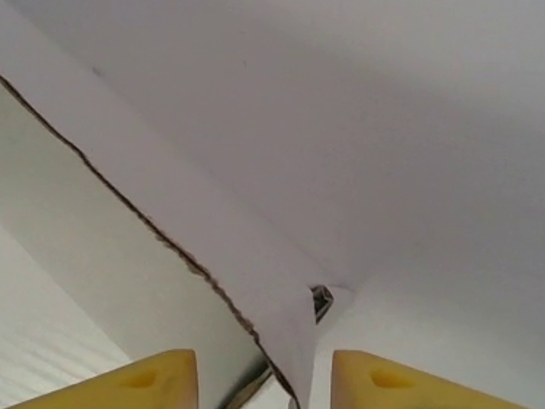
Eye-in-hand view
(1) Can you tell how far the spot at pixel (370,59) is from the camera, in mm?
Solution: 232 mm
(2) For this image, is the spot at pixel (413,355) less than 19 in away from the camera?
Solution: Yes
